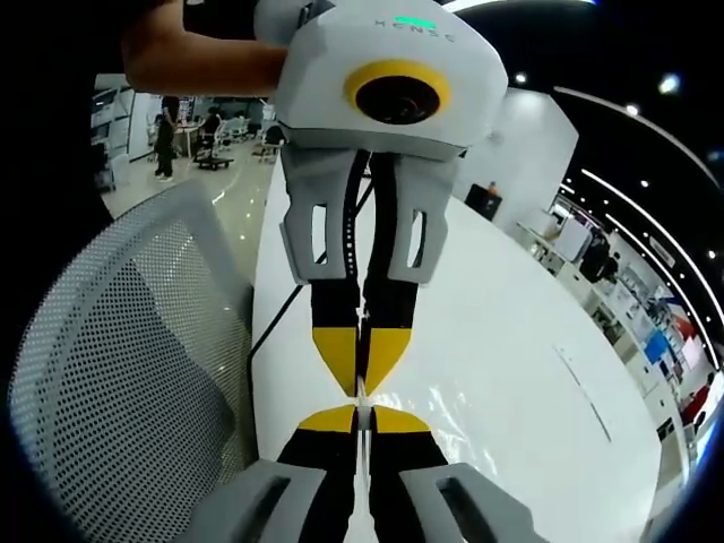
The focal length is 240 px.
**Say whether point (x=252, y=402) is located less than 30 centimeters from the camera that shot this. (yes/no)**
yes

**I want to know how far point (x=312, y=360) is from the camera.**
0.244 meters

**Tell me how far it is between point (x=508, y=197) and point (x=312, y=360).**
2.697 meters

